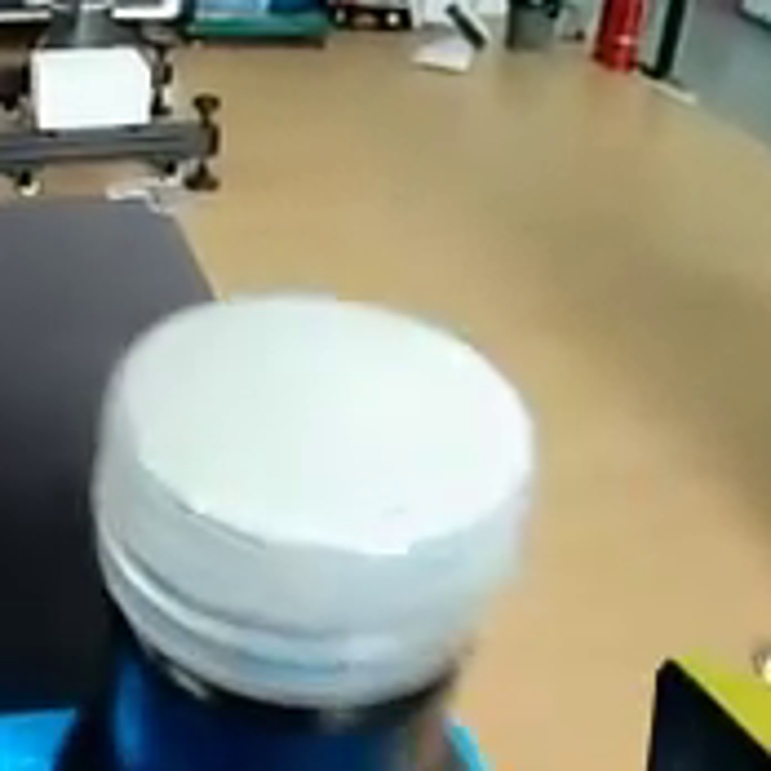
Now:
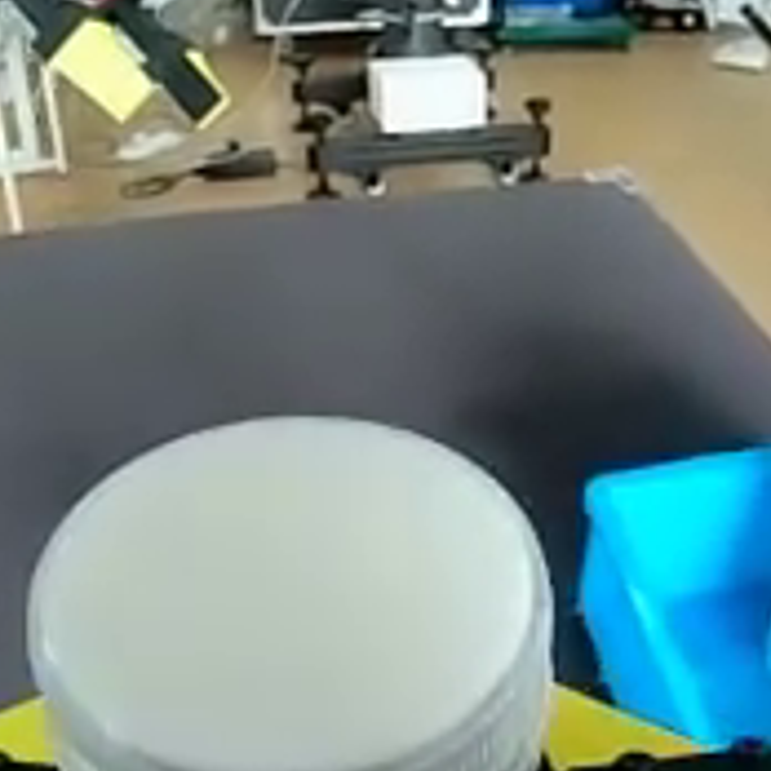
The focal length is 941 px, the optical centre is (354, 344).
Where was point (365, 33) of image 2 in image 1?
[37, 23]
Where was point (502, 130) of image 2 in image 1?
[168, 128]
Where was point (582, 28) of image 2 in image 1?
[279, 24]
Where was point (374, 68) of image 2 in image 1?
[36, 60]
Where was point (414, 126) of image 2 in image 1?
[72, 122]
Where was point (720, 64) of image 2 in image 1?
[420, 64]
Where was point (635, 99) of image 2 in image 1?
[326, 98]
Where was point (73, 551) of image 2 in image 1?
moved
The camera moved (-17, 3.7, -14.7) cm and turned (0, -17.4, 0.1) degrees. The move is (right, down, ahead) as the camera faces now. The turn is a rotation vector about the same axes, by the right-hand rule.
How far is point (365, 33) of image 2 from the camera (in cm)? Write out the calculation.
In image 1: (37, 23)
Lens distortion: too large to triangulate
Depth ≈ 343.9 cm
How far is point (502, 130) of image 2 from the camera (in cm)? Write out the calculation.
In image 1: (168, 128)
Lens distortion: too large to triangulate
Depth ≈ 252.5 cm
